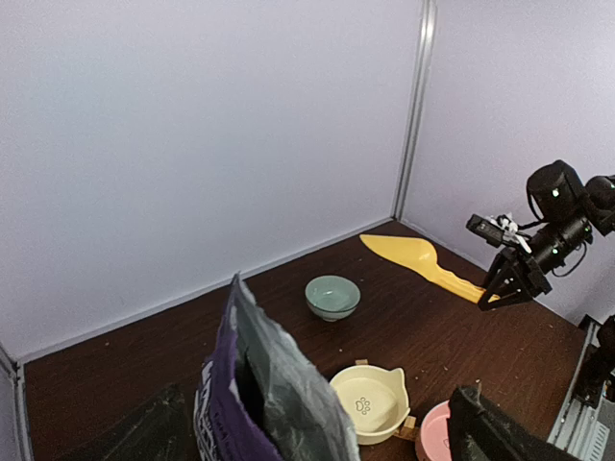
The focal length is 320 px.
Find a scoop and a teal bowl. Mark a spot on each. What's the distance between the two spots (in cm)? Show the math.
Scoop: pixel (413, 254), depth ≈ 40.9 cm
Teal bowl: pixel (332, 295), depth ≈ 66.9 cm
Difference in the image plane ≈ 13.5 cm
Depth difference = 66.9 − 40.9 = 26.0 cm
Total distance = √(difference in the image plane² + depth difference²) = √(13.5² + 26.0²) = 29.3 cm
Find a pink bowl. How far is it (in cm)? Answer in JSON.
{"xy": [432, 442], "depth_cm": 39.7}
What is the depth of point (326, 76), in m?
0.68
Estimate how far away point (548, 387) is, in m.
0.49
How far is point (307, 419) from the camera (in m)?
0.18
